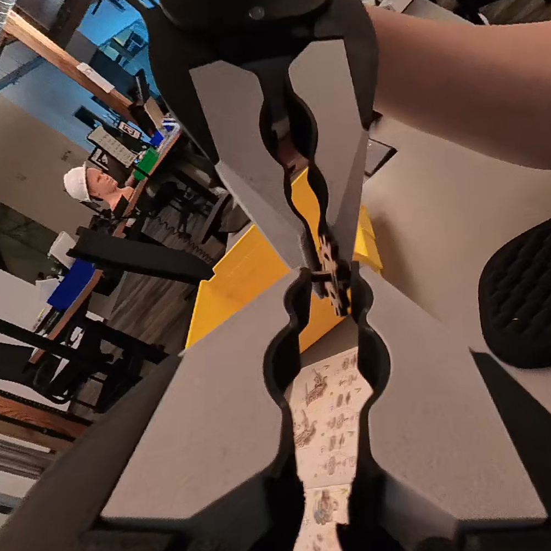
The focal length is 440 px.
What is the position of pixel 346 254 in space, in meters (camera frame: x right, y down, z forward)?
(0.029, -0.008, 0.167)

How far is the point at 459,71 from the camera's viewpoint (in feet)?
0.957

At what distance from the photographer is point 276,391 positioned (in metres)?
0.092

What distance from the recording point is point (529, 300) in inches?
12.45

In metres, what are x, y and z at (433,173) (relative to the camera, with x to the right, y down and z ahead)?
(0.212, -0.133, 0.566)

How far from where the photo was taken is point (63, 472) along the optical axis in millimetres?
74

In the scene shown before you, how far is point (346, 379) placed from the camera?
1.557ft

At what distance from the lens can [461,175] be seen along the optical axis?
513 millimetres

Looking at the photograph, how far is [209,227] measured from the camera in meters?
1.784

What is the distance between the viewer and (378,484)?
0.066 m

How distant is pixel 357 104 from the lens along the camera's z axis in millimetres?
176

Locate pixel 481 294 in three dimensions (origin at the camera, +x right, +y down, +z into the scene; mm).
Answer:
(182, 16, 363)
